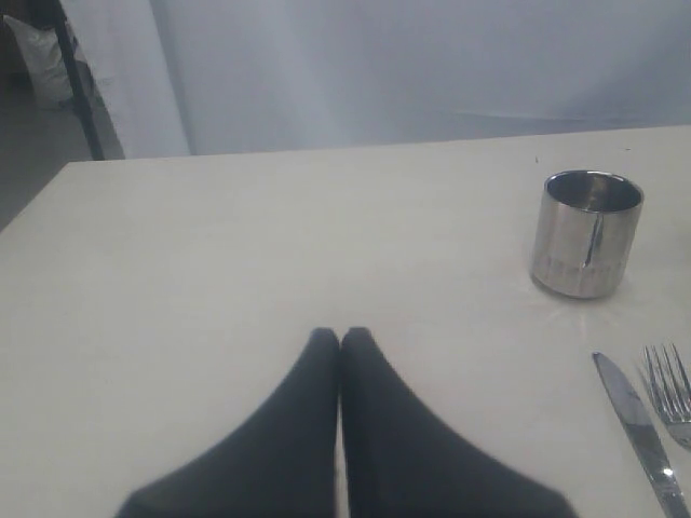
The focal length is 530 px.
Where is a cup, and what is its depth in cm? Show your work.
Position in the image: (569, 269)
Endpoints: (576, 296), (597, 172)
Size in the image = √((597 - 576)² + (296 - 172)²) = 126 px
Actual size ≈ 10.1 cm
Distance = focal length × actual size / size in the image = 530 × 10.1 / 126 = 42.5 cm
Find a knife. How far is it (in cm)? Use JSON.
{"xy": [634, 418], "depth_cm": 31.5}
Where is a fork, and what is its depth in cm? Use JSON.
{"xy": [667, 380], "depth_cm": 33.7}
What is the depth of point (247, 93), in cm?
84.6
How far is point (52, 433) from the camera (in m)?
0.341
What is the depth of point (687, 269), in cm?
43.2
